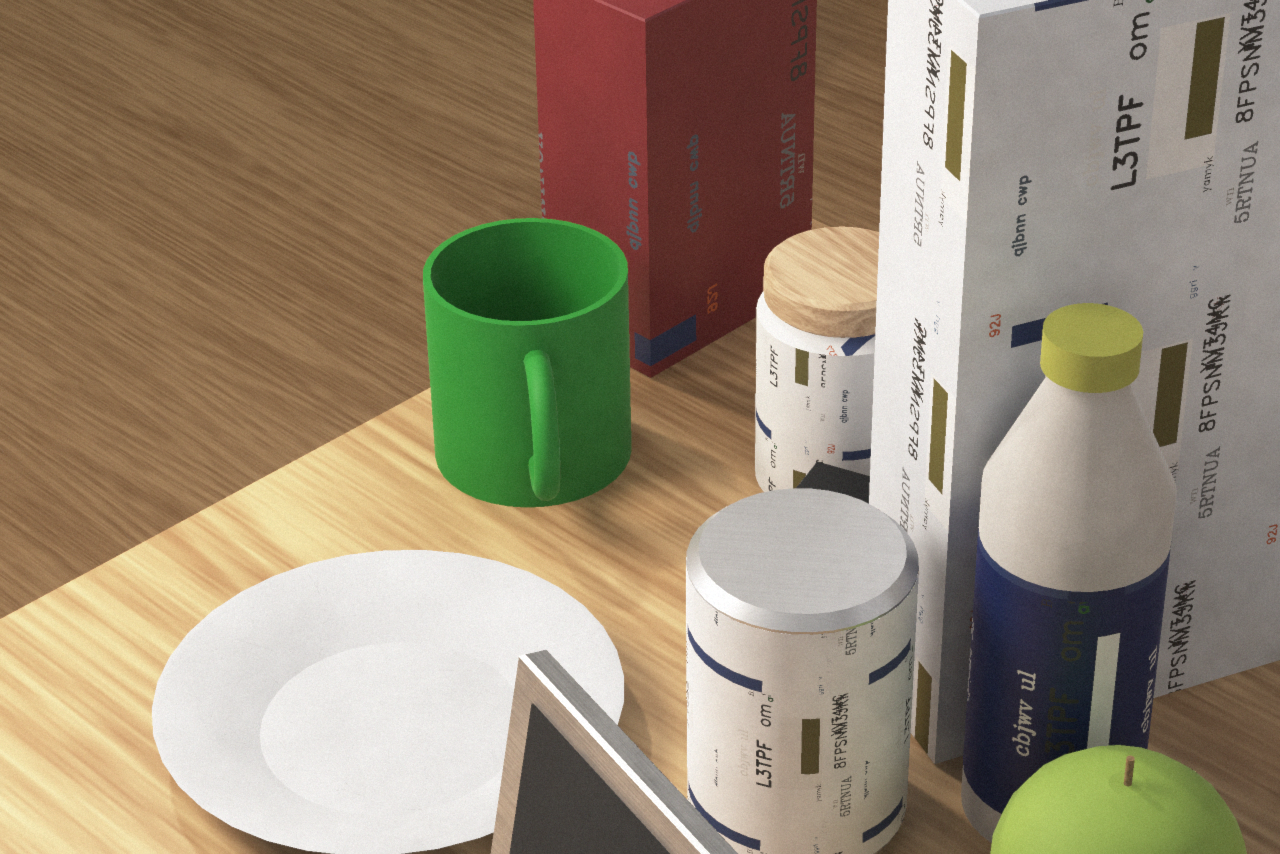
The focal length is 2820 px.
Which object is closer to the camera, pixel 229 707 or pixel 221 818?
pixel 221 818

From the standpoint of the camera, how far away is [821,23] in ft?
10.571

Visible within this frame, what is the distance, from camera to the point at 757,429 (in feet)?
3.574

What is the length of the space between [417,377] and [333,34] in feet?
2.375

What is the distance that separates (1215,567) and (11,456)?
1739mm

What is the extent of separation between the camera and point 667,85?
1.105 meters

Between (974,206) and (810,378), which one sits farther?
(810,378)

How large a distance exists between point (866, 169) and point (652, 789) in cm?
233.3

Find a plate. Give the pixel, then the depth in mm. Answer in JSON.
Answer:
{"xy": [367, 698], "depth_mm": 1001}

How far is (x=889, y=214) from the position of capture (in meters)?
0.900

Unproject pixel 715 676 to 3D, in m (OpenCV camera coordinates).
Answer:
(0.024, 0.079, 0.893)

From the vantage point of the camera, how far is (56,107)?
3.083 metres

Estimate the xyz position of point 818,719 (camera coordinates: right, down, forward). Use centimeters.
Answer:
(5.6, 9.2, 88.6)

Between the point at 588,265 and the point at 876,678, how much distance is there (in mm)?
287

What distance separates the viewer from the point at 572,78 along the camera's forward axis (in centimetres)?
112.6

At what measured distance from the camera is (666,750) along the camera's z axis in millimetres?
982

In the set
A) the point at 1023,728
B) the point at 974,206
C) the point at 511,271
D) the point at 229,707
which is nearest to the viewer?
the point at 974,206

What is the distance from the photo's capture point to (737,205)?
116.9 cm

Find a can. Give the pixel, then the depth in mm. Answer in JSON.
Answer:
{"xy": [800, 672], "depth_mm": 875}
